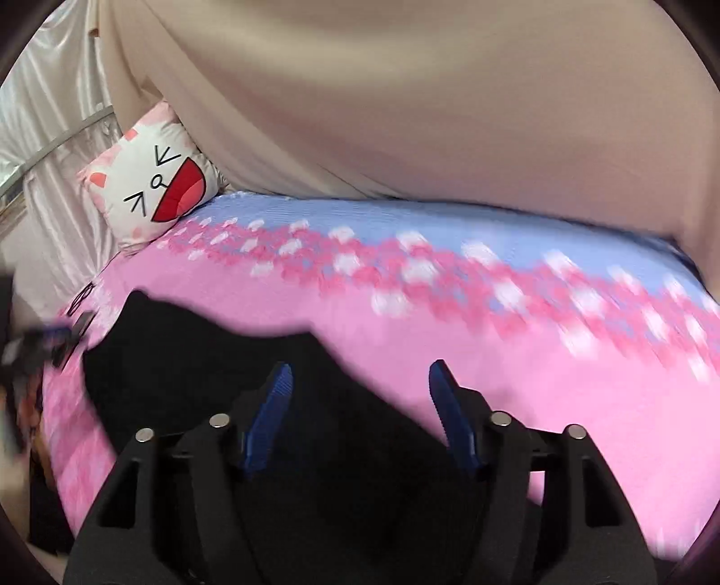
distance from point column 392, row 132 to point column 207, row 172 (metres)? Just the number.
0.503
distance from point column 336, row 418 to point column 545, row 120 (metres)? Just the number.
0.288
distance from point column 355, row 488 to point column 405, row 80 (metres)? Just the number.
0.309
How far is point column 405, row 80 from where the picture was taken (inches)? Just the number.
7.5
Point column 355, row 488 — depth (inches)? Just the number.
5.1
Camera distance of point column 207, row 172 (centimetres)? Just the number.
54.4
